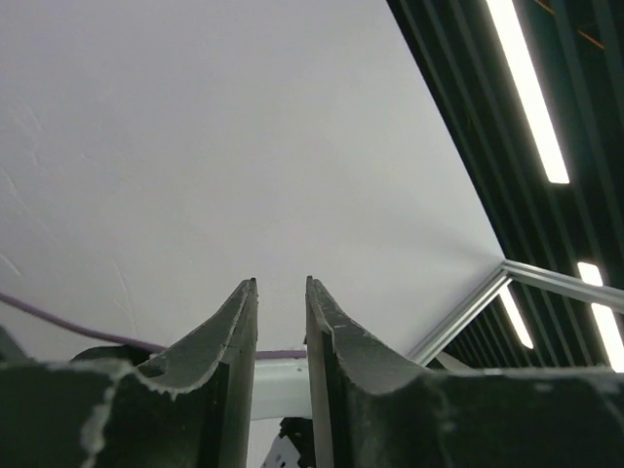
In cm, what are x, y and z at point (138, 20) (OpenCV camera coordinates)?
(-25.0, -30.7, 59.3)

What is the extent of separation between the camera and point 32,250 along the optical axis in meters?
0.583

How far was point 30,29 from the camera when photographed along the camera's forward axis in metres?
0.536

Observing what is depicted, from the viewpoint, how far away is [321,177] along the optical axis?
0.772 meters

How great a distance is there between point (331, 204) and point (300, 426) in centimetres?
43.7

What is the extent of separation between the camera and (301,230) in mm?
774

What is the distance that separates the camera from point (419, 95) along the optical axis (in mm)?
837

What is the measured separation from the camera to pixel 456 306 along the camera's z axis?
3.269 feet

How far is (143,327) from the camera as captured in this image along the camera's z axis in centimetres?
67.9

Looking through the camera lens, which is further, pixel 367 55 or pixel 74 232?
pixel 367 55

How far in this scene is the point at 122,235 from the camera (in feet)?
2.087

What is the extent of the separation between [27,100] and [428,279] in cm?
80.1

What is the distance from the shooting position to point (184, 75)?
63.4 centimetres

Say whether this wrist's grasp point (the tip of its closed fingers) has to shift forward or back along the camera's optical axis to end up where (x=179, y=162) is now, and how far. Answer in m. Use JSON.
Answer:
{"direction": "forward", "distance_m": 0.507}

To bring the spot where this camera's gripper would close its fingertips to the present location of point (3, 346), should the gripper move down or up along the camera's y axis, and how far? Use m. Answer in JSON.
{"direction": "down", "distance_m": 0.056}

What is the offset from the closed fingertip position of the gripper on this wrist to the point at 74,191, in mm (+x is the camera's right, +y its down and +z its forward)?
(-336, -81, 446)

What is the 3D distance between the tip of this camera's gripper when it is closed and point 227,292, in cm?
60.7

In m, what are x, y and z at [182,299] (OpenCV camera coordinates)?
(-0.219, 0.111, 0.701)

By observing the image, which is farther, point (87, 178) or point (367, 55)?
point (367, 55)

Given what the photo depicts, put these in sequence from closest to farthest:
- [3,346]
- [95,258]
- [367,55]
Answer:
1. [3,346]
2. [95,258]
3. [367,55]

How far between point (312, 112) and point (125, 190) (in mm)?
339

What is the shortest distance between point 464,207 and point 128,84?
71.3 centimetres

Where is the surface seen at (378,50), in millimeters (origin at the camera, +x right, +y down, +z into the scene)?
(120, -334, 775)

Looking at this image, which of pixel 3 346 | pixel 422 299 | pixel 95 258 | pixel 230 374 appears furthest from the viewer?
pixel 422 299

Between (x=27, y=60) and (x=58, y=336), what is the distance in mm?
398

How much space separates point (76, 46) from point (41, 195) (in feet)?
0.703

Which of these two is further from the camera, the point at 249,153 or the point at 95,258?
the point at 249,153
